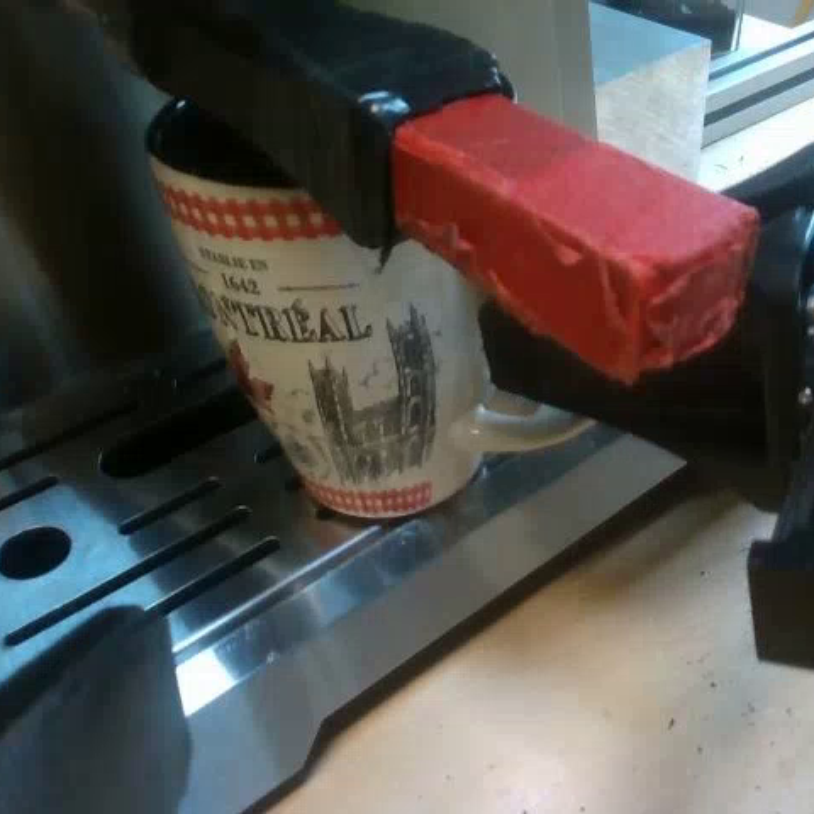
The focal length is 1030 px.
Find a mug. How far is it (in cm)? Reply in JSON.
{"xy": [355, 348], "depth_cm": 21.5}
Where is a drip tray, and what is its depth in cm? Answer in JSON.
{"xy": [139, 487], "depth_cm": 27.6}
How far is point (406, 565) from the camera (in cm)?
25.9
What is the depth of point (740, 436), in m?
0.18
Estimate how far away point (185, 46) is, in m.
0.16
